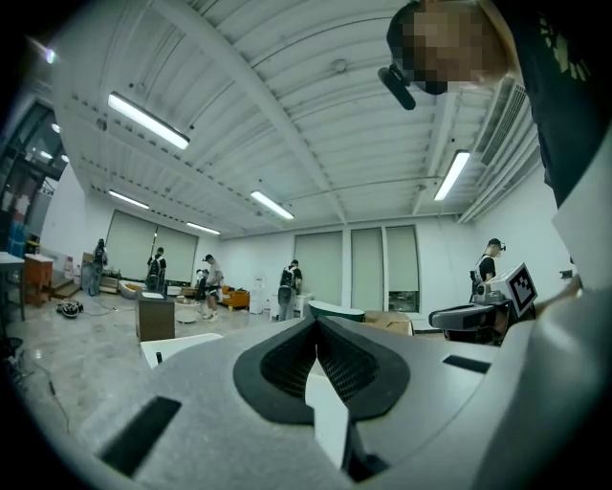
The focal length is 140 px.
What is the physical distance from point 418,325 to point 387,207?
2840 millimetres

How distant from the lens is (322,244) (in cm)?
408.5

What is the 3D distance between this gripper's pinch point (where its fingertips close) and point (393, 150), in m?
2.331

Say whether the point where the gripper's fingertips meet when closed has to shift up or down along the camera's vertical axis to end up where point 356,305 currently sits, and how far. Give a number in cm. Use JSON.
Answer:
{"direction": "down", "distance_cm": 143.7}

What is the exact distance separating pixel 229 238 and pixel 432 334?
7.572 m

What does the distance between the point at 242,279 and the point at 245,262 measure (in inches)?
25.60

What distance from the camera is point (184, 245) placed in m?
4.567

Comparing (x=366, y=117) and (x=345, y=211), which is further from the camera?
(x=345, y=211)

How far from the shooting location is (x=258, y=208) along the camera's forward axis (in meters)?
3.437

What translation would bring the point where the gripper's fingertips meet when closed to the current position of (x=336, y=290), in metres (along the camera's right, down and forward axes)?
(0.652, 1.107, 3.496)

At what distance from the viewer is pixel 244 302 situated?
442.6 cm

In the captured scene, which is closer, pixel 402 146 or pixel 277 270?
pixel 402 146

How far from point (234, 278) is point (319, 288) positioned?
11.440ft

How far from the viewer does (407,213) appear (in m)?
2.994

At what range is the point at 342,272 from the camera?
3.598m

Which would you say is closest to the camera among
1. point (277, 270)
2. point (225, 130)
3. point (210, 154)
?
point (225, 130)

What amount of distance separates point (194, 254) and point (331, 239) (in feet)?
17.740

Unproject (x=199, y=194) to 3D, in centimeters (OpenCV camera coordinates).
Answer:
(-257.4, -117.9, 276.7)

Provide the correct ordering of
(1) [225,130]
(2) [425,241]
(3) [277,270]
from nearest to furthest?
(1) [225,130]
(2) [425,241]
(3) [277,270]

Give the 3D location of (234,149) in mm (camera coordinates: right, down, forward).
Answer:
(-1087, -1376, 1713)

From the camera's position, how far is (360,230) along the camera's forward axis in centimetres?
371.8

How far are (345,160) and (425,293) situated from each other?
3.230 metres

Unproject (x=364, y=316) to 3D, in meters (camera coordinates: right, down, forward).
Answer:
(1.090, 1.425, 2.641)

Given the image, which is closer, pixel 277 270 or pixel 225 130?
pixel 225 130

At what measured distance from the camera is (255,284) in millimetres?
4355

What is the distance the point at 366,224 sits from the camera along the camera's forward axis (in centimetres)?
363.3

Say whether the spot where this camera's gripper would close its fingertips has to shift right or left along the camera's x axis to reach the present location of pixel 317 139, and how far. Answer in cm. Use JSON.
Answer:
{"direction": "right", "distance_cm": 8.7}
